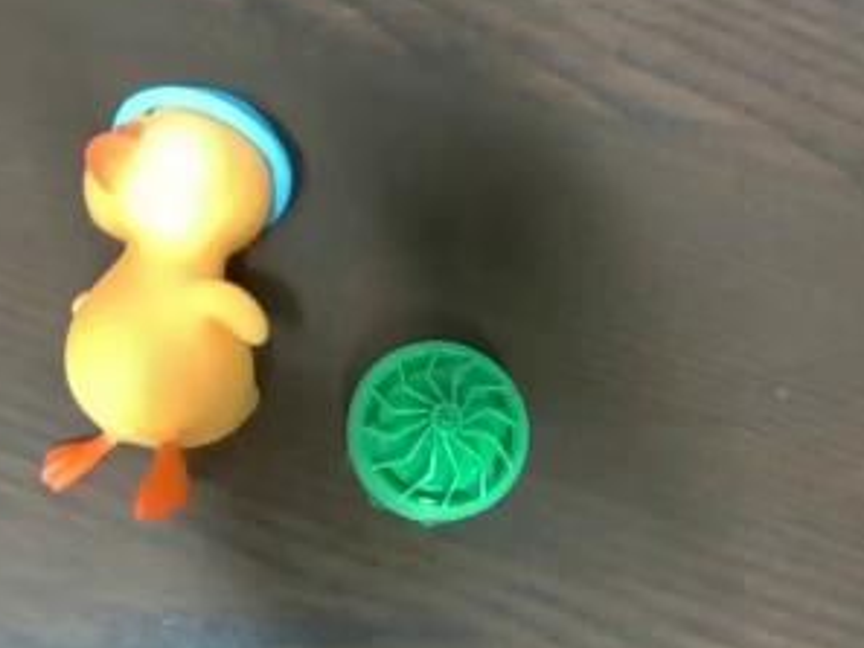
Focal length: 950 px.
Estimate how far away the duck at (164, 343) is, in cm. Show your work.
Physical size ≈ 11.9 cm
Edge pixels: (141, 517), (200, 88)
Size in the image = √((200 − 141)² + (517 − 88)²) = 433 px
Distance = focal length × physical size ÷ size in the image = 950 × 11.9 ÷ 433 = 26.1 cm
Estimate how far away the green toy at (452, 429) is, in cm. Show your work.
Physical size ≈ 5.1 cm
Edge pixels: (351, 444), (527, 419)
Size in the image = √((527 − 351)² + (444 − 419)²) = 178 px
Distance = focal length × physical size ÷ size in the image = 950 × 5.1 ÷ 178 = 27.2 cm
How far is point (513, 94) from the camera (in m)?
0.324
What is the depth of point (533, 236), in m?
0.313
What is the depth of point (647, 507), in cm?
29.5
